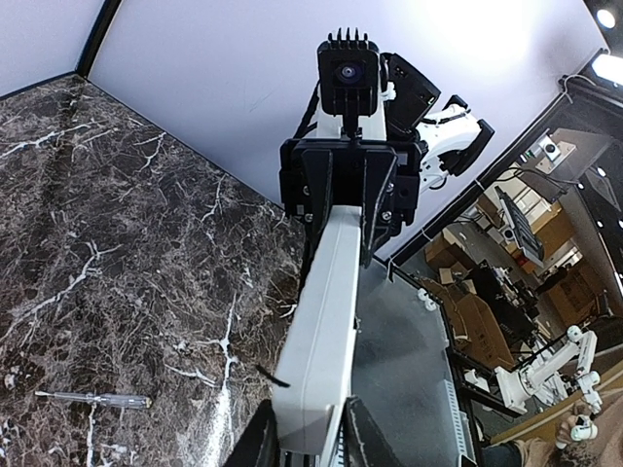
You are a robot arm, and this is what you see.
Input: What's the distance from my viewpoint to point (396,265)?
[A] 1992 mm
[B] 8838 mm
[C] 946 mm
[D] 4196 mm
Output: C
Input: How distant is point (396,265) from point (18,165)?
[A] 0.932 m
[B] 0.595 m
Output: A
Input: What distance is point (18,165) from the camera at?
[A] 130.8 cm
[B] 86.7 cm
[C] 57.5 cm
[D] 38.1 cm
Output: D
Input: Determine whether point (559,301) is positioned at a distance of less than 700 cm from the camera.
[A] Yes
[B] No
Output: A
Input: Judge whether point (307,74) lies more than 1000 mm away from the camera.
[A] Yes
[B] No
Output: B
